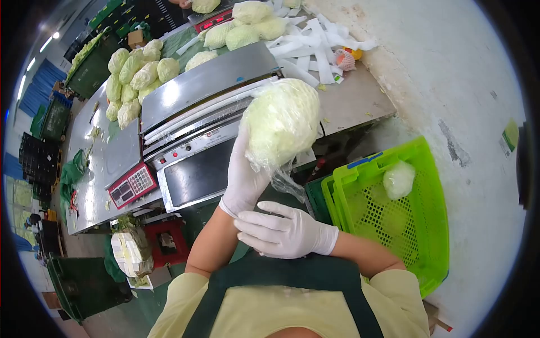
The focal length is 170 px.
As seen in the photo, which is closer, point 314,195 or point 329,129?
point 329,129

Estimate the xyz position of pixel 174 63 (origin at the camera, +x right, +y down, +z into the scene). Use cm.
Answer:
(-44.7, -49.4, 63.9)

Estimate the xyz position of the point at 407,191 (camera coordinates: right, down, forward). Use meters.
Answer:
(0.531, 0.099, 0.492)

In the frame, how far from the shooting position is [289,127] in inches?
9.39

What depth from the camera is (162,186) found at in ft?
1.597

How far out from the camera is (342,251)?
26.2cm

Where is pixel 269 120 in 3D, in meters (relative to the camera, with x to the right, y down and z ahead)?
(0.004, -0.067, 0.253)

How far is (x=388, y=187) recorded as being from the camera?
51.7 cm

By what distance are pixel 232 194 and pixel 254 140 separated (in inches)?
3.85

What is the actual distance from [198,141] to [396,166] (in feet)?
2.192

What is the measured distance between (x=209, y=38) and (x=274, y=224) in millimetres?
949

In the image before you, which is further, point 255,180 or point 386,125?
point 386,125

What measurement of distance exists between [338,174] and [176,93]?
564 millimetres

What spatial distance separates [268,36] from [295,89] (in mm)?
622

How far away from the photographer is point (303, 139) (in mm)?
249

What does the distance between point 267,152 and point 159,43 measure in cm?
124.9

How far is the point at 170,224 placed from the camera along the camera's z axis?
134.7 centimetres

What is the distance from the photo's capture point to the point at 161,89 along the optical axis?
500mm

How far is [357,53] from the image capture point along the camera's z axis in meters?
0.553

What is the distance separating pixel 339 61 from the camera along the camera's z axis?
58.0cm

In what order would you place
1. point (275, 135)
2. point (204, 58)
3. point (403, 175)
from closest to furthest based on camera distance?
1. point (275, 135)
2. point (403, 175)
3. point (204, 58)

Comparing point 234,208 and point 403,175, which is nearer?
point 234,208

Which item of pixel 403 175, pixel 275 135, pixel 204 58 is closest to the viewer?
pixel 275 135
